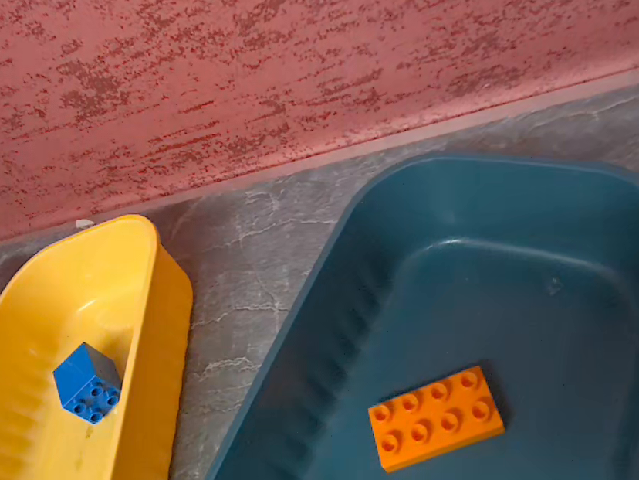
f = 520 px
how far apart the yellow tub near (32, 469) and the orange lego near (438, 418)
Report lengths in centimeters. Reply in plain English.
roughly 31.0 cm

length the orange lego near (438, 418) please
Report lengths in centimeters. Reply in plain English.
Looks like 6.2 cm.

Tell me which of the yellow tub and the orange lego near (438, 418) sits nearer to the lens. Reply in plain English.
I'd say the orange lego.

